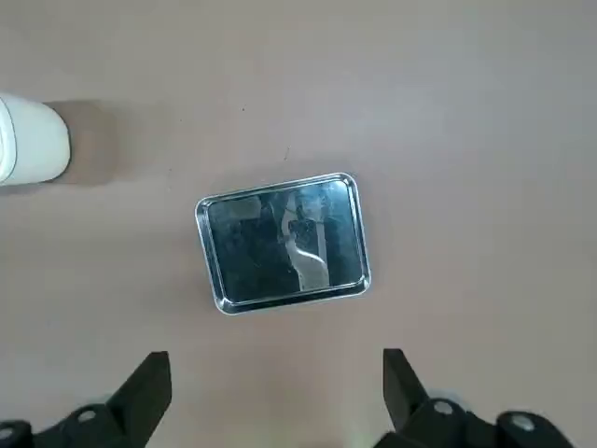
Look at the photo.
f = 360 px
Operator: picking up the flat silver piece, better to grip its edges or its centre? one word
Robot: Edges
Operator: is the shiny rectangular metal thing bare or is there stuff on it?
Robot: It's bare, with only reflections showing on it.
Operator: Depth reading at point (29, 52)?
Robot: Somewhere near 579 millimetres.
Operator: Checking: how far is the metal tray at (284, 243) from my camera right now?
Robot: About 602 millimetres from the camera.
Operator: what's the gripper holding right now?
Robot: Nothing, there's no object between the black fingers.
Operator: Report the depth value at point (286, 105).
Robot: It's 575 millimetres away.
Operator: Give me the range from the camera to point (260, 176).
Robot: 595 millimetres or so.
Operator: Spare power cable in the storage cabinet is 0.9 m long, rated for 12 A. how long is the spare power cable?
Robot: The spare power cable is 0.9 m long.
